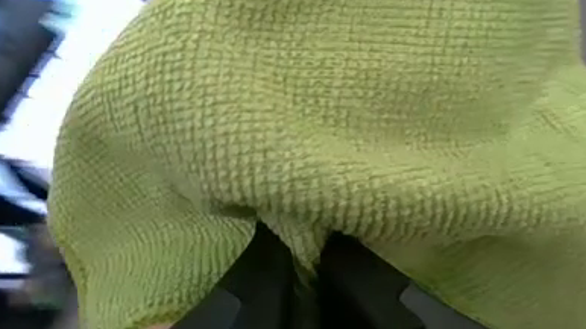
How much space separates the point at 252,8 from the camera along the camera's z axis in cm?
9.1

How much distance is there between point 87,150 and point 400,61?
0.069 metres

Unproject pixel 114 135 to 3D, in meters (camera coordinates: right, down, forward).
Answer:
(-0.036, -0.006, 0.098)

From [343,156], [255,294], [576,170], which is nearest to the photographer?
[255,294]

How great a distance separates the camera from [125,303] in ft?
0.356

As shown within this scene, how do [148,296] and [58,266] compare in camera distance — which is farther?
[58,266]

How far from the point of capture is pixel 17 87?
81.1 centimetres

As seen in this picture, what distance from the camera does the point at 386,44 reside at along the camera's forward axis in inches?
3.94

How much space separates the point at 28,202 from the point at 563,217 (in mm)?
920

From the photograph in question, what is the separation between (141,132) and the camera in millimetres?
92

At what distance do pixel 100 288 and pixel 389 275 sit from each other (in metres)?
0.074

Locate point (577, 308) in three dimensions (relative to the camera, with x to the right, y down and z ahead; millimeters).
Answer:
(72, 37, 131)

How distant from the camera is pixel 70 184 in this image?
0.371ft

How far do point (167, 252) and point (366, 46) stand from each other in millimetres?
60

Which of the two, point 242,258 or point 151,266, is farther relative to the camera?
point 151,266

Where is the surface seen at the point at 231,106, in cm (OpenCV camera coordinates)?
(-1.1, -1.0, 8.8)

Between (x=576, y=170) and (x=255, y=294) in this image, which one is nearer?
(x=255, y=294)

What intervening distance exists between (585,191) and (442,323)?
0.064m

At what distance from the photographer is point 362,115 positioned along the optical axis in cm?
9.9

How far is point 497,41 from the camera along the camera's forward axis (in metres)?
0.107

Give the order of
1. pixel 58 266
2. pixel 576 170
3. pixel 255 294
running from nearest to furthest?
pixel 255 294
pixel 576 170
pixel 58 266

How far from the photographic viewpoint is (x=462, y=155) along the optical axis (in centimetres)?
10.5
